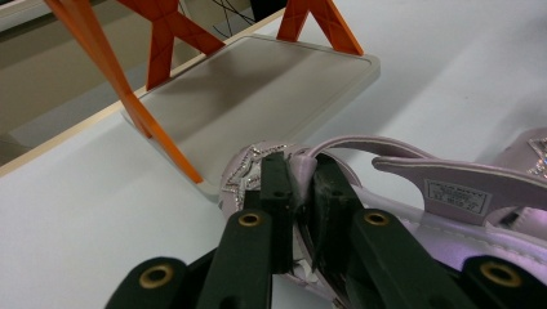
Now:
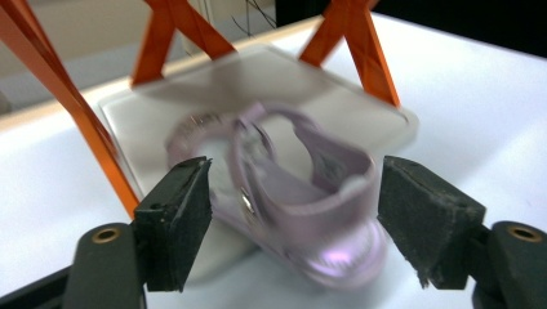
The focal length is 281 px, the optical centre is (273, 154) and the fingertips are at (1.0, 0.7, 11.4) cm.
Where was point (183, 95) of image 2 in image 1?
[192, 86]
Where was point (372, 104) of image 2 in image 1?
[342, 58]
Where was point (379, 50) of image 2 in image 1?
[337, 13]
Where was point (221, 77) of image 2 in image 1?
[218, 66]
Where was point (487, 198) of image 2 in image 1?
[435, 102]
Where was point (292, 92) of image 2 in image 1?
[278, 64]
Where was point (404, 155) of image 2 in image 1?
[371, 88]
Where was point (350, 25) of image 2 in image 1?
[310, 0]
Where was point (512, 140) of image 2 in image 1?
[455, 58]
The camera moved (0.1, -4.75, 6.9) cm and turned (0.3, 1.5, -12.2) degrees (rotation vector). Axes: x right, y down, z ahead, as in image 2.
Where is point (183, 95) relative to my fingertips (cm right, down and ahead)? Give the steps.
In image 1: (192, 86)
Lens distortion: small
Without the rotation = (192, 86) rotated by (-0.3, -1.5, 12.2) degrees = (200, 71)
Disparity in y = 71 - 95 = -24 px
Pixels from centre = 71 - 154 = -83 px
Depth = (focal length * move down - pixels from centre * move ahead) / disparity = (281 * (-4.75) - (-83) * 6.9) / (-24) = (-1334.75 - (-572.7)) / (-24) = -762.05 / (-24) = 31.8 cm
Right of the camera = (x - centre x) * depth / focal length = (183 - 273) * 31.8 / 281 = -10.2 cm
Down from the camera = (y - centre y) * depth / focal length = (95 - 154) * 31.8 / 281 = -6.7 cm
Offset = (right, down, depth) - fingertips = (-10.2, -6.7, 31.8) - (1.0, 0.7, 11.4) = (-11.2, -7.4, 20.4) cm
Would closing now pinch that exact spot? no
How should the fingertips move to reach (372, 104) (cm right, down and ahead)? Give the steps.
In image 1: (342, 58)
Lens distortion: small
Without the rotation = (342, 58) rotated by (-0.3, -1.5, 12.2) degrees = (353, 76)
Disparity in y = 76 - 104 = -28 px
Pixels from centre = 76 - 154 = -78 px
Depth = (focal length * move down - pixels from centre * move ahead) / disparity = (281 * (-4.75) - (-78) * 6.9) / (-28) = (-1334.75 - (-538.2)) / (-28) = -796.55 / (-28) = 28.4 cm
Right of the camera = (x - centre x) * depth / focal length = (372 - 273) * 28.4 / 281 = 10.0 cm
Down from the camera = (y - centre y) * depth / focal length = (104 - 154) * 28.4 / 281 = -5.1 cm
Offset = (right, down, depth) - fingertips = (10.0, -5.1, 28.4) - (1.0, 0.7, 11.4) = (9.0, -5.8, 17.0) cm
Would closing now pinch that exact spot? no
